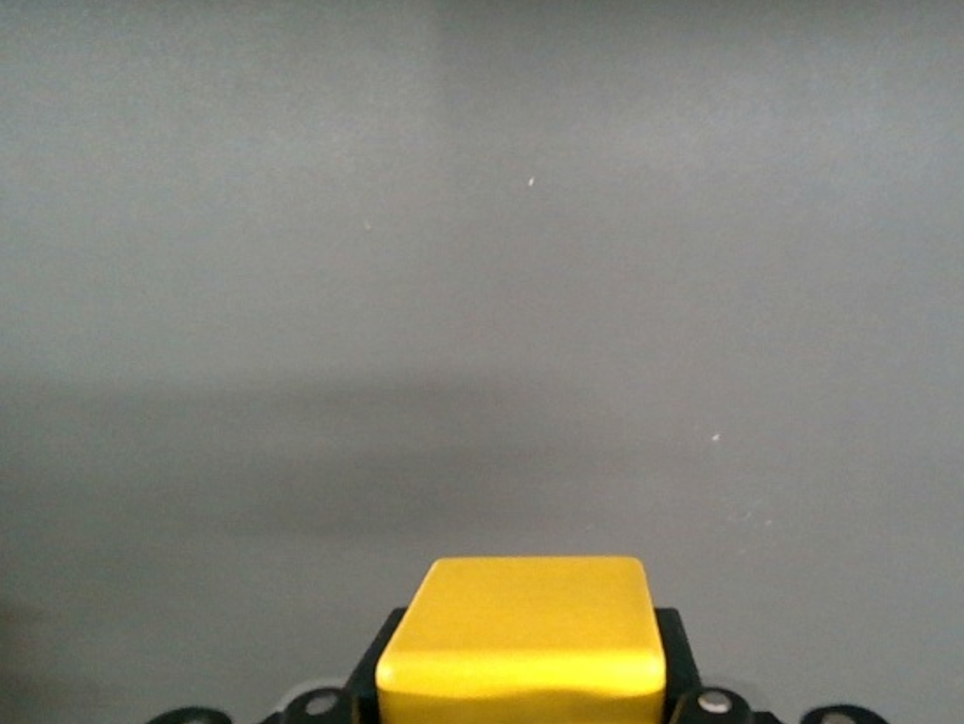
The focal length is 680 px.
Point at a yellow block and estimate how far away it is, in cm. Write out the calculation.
Location: (523, 665)
Edges: (379, 694), (663, 694)
Apparent size = 663 - 379 = 284 px
Actual size ≈ 4.8 cm
Distance = focal length × actual size / apparent size = 680 × 4.8 / 284 = 11.5 cm
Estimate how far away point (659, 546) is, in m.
0.554
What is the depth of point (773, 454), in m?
0.527
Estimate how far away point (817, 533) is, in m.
0.547
